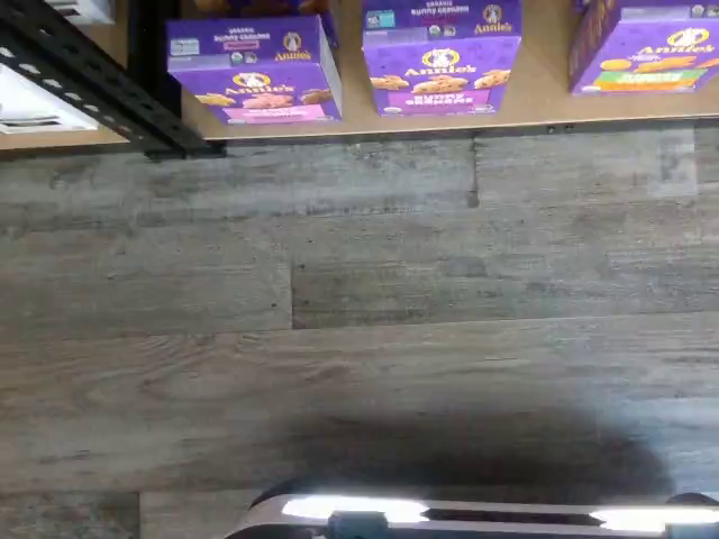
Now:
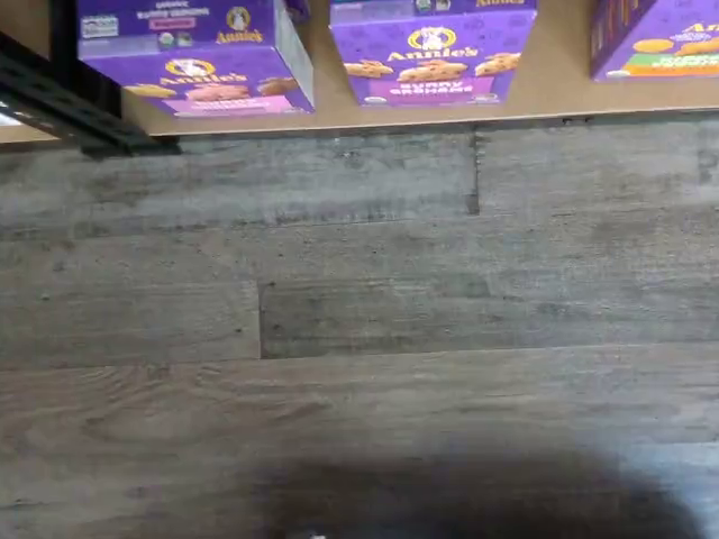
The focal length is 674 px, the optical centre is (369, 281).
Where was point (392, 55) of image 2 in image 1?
[409, 71]
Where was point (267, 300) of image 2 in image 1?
[298, 279]
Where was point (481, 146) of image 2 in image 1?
[479, 150]
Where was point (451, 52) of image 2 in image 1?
[455, 69]
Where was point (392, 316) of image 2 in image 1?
[404, 292]
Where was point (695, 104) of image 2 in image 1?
[656, 115]
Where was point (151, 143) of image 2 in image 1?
[204, 146]
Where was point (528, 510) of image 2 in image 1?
[519, 456]
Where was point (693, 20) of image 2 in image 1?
[644, 44]
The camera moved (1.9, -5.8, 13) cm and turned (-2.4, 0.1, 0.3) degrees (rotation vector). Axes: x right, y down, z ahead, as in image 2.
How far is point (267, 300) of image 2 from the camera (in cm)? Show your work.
Match in image 1: (298, 279)
Lens distortion: small
Without the rotation = (298, 279) rotated by (2.4, -0.1, -0.3) degrees = (297, 251)
Shift in y = 251 - 300 = -49 px
Pixels from centre = 251 - 281 = -30 px
Depth = (focal length × move down - pixels from centre × move ahead) / shift = (674 × (-5.8) - (-30) × 13) / (-49) = (-3909.2 - (-390)) / (-49) = -3519.2 / (-49) = 71.8 cm
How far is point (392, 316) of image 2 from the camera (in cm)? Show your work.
Match in image 1: (404, 292)
Lens distortion: small
Without the rotation = (404, 292) rotated by (2.4, -0.1, -0.3) degrees = (403, 264)
Shift in y = 264 - 316 = -52 px
Pixels from centre = 264 - 281 = -17 px
Depth = (focal length × move down - pixels from centre × move ahead) / shift = (674 × (-5.8) - (-17) × 13) / (-52) = (-3909.2 - (-221)) / (-52) = -3688.2 / (-52) = 70.9 cm
